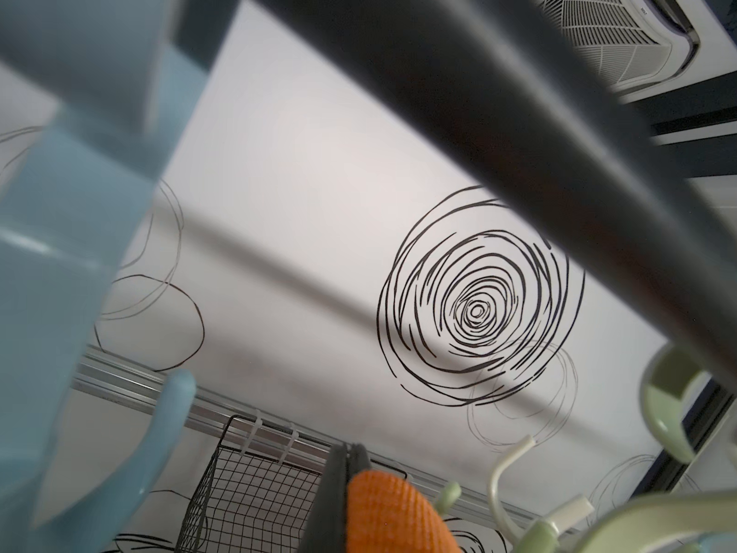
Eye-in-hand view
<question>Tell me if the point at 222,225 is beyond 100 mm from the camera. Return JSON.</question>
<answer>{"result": true}</answer>
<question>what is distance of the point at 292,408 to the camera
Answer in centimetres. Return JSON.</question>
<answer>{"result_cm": 41.4}</answer>
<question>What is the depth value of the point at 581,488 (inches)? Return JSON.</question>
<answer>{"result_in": 23.8}</answer>
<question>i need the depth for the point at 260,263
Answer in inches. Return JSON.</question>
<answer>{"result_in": 14.2}</answer>
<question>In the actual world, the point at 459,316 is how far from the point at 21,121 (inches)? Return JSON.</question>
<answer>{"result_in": 20.7}</answer>
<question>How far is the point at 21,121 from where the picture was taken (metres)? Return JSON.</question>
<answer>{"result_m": 0.272}</answer>
